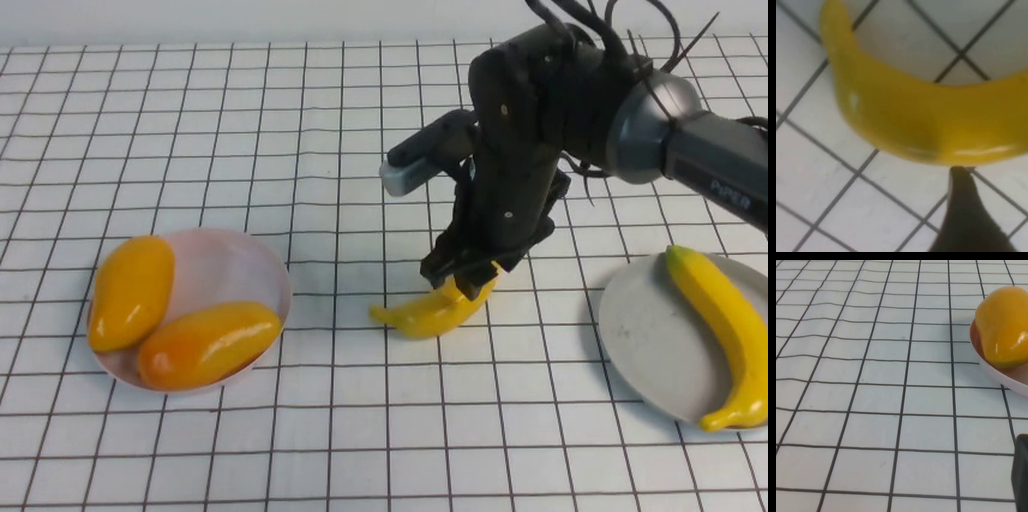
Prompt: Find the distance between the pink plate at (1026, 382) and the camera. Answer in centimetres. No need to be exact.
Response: Around 30cm

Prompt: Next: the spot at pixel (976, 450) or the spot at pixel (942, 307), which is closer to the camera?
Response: The spot at pixel (976, 450)

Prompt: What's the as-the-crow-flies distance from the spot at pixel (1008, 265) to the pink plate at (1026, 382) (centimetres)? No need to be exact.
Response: Around 28cm

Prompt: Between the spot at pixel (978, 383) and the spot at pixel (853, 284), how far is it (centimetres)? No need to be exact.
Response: Around 27cm

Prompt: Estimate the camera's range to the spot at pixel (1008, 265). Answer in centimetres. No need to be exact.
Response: Around 50cm

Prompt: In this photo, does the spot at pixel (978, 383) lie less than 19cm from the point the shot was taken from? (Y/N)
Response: N

